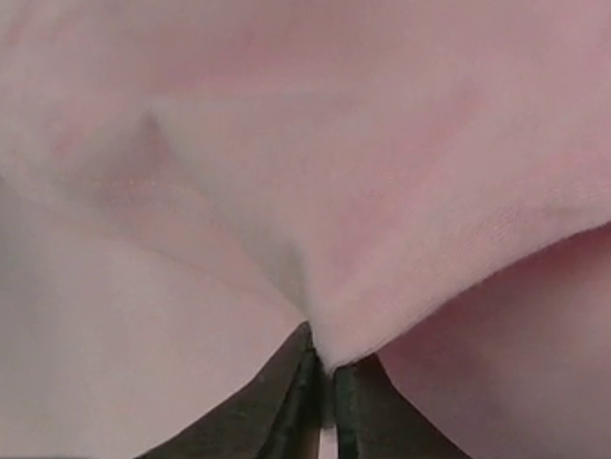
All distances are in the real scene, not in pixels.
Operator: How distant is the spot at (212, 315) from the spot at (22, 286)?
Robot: Roughly 3.5 inches
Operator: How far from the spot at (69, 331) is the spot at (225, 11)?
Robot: Roughly 4.7 inches
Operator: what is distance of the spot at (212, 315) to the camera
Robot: Roughly 7.5 inches
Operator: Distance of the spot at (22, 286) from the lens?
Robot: Roughly 9.7 inches
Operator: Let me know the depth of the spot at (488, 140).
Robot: Roughly 4.8 inches
